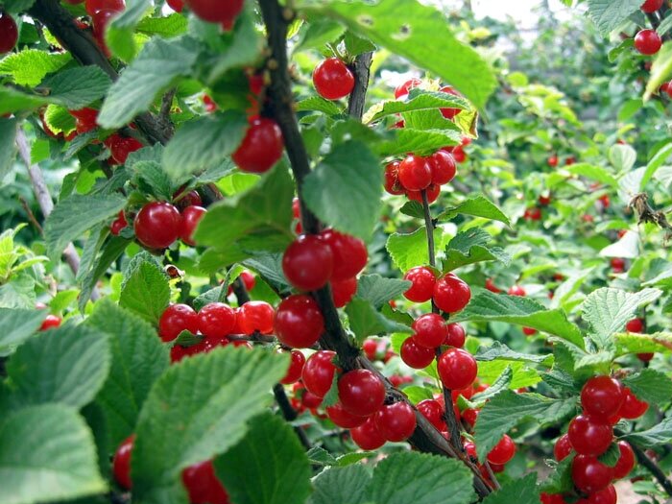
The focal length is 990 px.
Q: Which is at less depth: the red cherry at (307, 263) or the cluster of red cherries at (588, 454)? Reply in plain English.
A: That would be the red cherry.
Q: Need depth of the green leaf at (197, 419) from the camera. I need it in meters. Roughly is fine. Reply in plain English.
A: Looks like 0.19 m.
